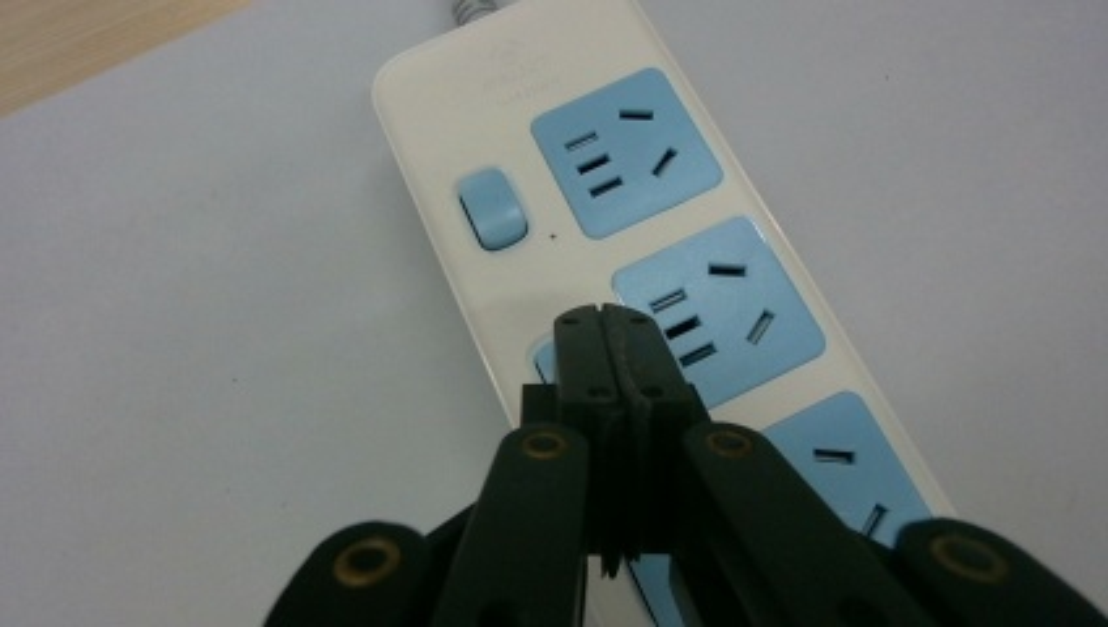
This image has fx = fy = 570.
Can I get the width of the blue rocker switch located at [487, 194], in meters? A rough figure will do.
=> 0.01 meters.
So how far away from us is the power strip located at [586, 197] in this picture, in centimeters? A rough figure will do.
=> 13 centimeters.
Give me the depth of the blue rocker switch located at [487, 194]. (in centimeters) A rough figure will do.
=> 13 centimeters.
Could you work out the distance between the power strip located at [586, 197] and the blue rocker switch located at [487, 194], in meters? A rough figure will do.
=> 0.02 meters.
